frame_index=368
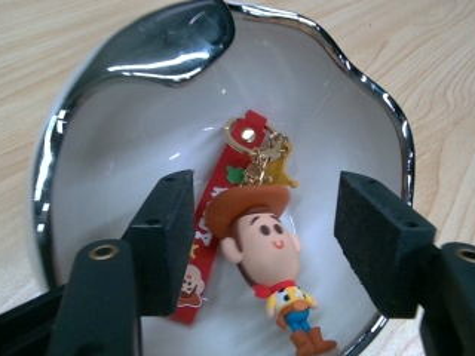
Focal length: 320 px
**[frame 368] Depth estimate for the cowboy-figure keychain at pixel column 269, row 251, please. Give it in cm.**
About 10.5 cm.

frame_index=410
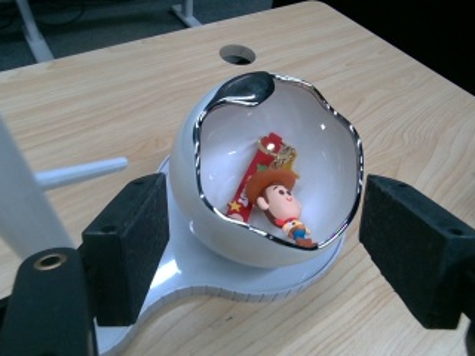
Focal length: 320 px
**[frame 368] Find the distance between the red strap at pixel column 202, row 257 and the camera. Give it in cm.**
About 14.3 cm.

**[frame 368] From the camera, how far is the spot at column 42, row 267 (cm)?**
About 6.4 cm.

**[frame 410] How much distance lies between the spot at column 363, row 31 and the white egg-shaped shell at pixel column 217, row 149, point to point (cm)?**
About 40.5 cm.

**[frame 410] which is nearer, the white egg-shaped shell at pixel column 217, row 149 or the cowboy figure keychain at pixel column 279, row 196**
The cowboy figure keychain.

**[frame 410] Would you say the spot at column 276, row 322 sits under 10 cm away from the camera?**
No.

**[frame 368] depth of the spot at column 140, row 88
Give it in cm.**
About 8.5 cm.

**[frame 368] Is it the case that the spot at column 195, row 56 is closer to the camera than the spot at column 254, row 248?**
Yes.

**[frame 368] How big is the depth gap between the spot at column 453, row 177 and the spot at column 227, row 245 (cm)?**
About 10.6 cm.

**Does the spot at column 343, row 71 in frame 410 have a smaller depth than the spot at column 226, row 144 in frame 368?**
No.

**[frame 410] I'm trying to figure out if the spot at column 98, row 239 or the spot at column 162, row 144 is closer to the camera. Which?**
The spot at column 98, row 239.

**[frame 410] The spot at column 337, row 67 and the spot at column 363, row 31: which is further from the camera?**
The spot at column 363, row 31.

